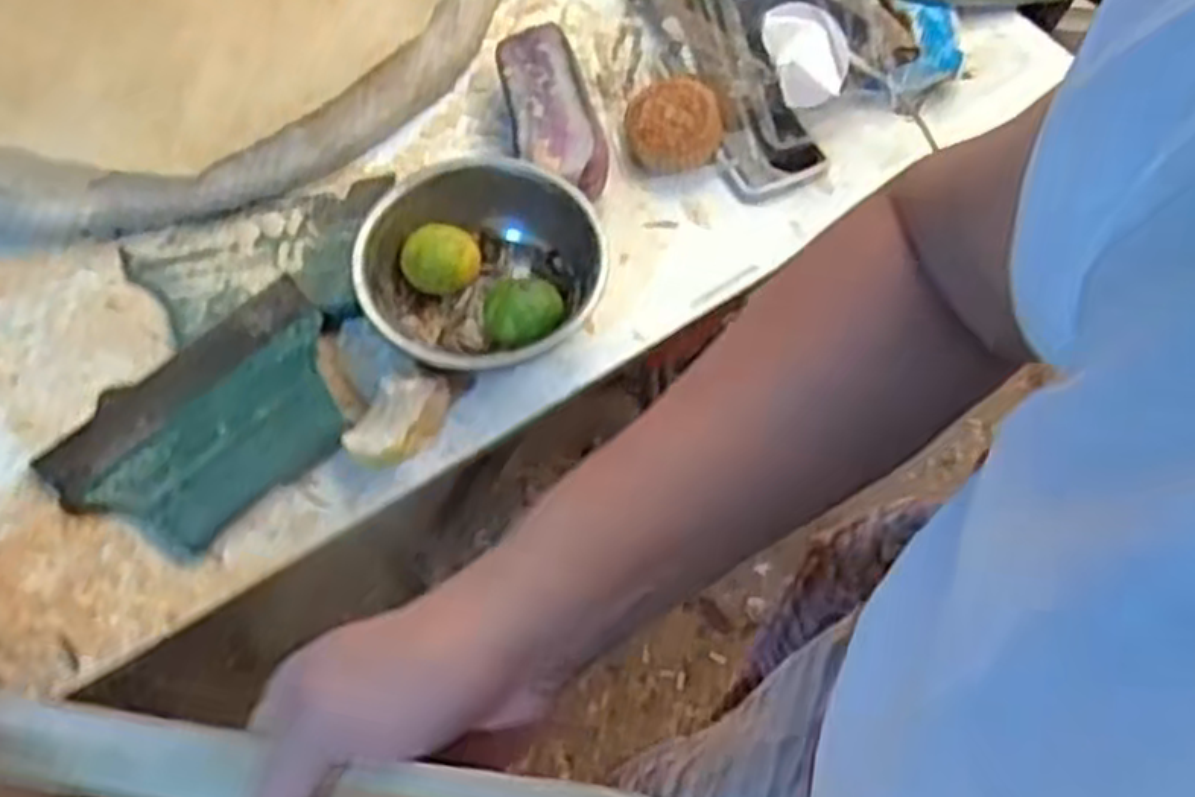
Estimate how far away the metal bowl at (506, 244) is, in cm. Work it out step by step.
Endpoints: (349, 266), (605, 266)
True size ≈ 17.7 cm
Size in the image = 605 - 349 = 256 px
Focal length ≈ 1120 px
Depth = focal length · true size / size in the image = 1120 · 17.7 / 256 = 77.4 cm
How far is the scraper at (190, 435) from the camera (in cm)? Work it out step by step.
Endpoints: (76, 515), (349, 304)
True size ≈ 22.3 cm
Size in the image = √((349 - 76)² + (515 - 304)²) = 345 px
Depth = focal length · true size / size in the image = 1120 · 22.3 / 345 = 72.4 cm
